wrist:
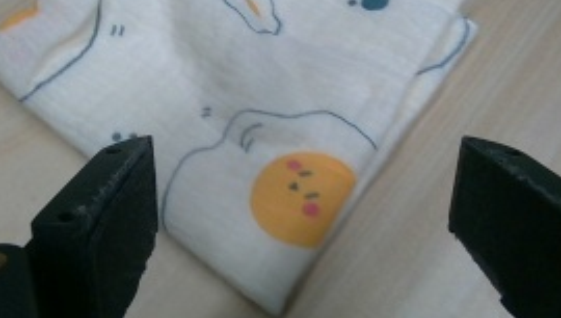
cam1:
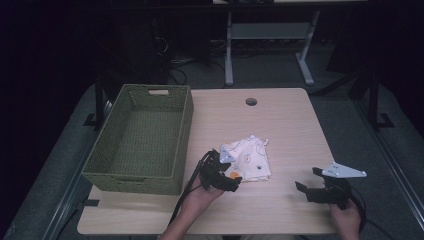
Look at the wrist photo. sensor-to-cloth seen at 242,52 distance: 16.5 cm
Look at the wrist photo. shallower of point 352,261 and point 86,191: point 86,191
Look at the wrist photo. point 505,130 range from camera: 17.5 cm
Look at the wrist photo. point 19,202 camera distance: 15.8 cm
